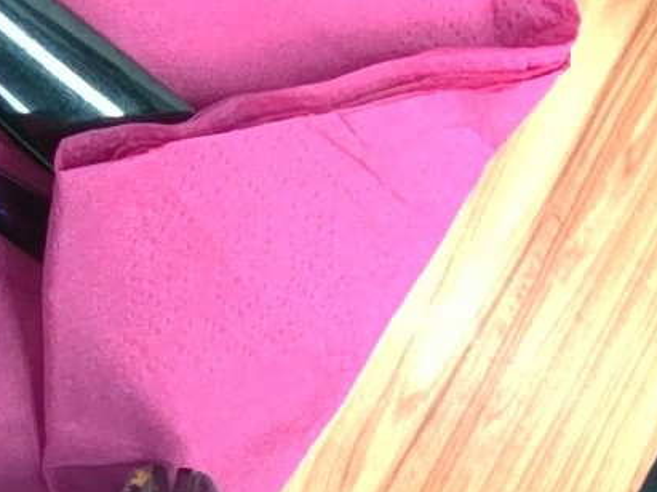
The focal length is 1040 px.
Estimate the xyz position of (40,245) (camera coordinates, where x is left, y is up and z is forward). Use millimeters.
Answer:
(36, 0, 127)

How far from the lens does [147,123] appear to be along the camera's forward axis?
129mm

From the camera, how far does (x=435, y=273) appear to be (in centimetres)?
17.5

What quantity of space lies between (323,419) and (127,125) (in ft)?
0.190

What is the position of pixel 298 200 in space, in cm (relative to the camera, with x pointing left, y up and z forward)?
(0.5, 0.6, 14.6)

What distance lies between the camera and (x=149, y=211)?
0.132 meters

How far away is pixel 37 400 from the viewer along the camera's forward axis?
133mm

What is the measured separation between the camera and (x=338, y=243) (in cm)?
15.3

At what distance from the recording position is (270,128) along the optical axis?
0.140 m

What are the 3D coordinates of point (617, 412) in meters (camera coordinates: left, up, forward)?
(-0.057, -0.034, 0.215)

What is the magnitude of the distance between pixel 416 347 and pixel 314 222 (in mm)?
38

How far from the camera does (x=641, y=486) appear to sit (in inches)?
9.04

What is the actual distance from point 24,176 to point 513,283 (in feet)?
0.308

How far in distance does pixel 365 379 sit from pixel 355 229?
0.029 meters

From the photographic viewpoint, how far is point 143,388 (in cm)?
13.7

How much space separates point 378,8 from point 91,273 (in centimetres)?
5.7

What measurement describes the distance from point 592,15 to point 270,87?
0.219 ft

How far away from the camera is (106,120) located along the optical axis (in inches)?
4.97
